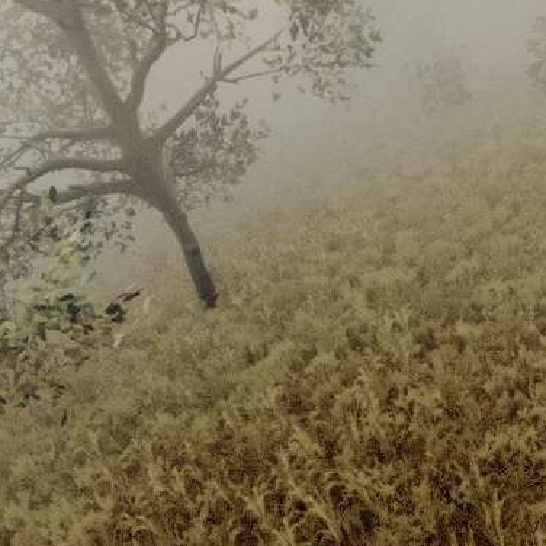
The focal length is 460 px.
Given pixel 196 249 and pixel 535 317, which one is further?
pixel 196 249

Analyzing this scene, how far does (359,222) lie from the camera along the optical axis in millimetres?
11066

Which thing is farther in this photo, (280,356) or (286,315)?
(286,315)

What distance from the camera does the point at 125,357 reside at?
993cm

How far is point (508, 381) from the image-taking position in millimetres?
4950

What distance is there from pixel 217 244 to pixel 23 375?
8902 millimetres

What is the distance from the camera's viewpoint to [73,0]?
326 inches

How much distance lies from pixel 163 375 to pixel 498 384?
18.2 ft

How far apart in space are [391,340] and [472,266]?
2.13m

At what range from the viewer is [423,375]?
514cm

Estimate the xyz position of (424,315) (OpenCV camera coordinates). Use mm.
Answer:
(2185, 615, 6383)

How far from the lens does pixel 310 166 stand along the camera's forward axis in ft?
80.1

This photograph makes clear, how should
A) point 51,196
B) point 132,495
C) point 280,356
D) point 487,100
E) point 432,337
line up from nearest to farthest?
point 132,495
point 51,196
point 432,337
point 280,356
point 487,100

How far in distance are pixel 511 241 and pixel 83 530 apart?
7223mm

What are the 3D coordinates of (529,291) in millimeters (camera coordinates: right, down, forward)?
(3481, 248, 5863)

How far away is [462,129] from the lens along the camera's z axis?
17.4 meters

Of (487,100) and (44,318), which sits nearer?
(44,318)

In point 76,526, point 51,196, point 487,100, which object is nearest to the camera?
point 76,526

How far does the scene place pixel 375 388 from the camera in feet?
18.2

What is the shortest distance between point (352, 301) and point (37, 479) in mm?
5398

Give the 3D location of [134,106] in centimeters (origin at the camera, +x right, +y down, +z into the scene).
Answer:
(-268, -331, 980)

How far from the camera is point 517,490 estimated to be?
12.8 feet

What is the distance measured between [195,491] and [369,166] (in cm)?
1470
